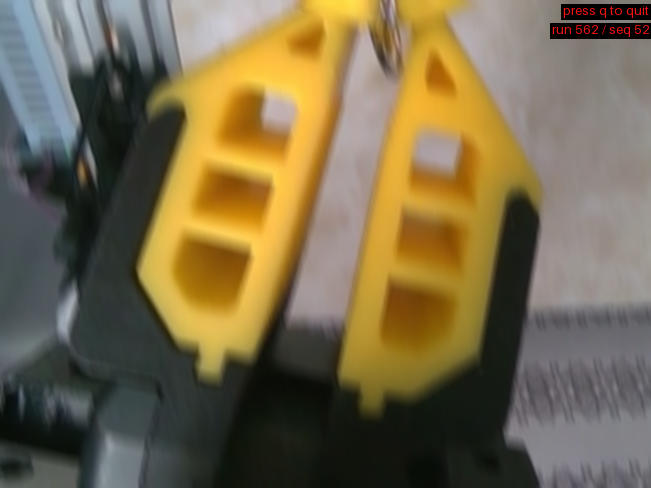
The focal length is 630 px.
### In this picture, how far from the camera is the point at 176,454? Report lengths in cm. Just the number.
9.5

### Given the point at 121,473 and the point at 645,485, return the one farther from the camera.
point at 645,485

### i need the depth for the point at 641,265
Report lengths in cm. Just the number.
69.3

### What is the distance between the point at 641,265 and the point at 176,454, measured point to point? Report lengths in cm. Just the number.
71.2

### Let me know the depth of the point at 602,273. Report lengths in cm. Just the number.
70.0

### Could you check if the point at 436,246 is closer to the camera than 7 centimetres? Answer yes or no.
no

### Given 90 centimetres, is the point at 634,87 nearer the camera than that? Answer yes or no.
yes

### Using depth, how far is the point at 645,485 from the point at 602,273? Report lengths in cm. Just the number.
24.6

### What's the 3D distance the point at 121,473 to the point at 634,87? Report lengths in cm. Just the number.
52.6

